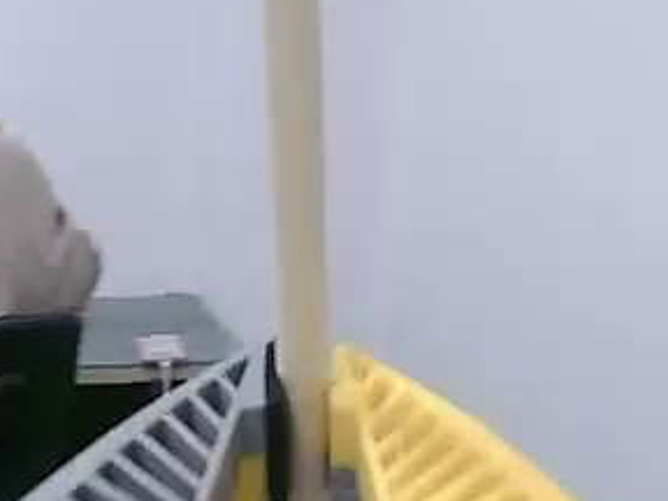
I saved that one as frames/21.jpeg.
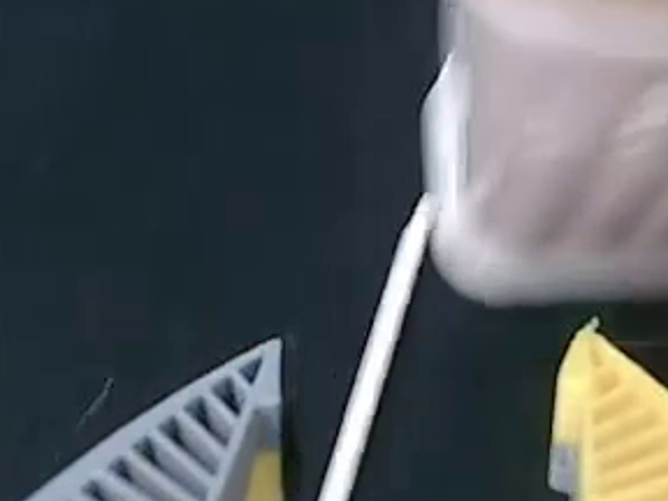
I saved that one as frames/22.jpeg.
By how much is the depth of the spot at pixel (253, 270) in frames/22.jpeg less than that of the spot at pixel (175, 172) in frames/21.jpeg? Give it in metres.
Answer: 1.50
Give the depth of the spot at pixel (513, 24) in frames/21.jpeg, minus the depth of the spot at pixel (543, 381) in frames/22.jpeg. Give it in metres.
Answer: 0.99
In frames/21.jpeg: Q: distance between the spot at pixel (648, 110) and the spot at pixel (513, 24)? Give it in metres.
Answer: 0.26
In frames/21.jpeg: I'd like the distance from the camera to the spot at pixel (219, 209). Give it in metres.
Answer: 1.80
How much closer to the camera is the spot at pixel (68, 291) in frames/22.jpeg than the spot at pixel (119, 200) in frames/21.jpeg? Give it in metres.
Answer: 1.49
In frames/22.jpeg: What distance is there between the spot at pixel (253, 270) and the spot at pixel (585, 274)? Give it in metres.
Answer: 0.09
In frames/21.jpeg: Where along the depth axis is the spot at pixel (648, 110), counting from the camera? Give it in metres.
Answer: 1.07
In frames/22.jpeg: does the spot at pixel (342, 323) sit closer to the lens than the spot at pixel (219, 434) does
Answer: no
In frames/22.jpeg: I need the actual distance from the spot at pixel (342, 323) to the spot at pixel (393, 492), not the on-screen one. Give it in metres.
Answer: 0.04
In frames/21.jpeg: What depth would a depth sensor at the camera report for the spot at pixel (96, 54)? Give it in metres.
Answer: 1.76
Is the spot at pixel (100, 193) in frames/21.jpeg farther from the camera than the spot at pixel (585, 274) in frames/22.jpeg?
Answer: yes
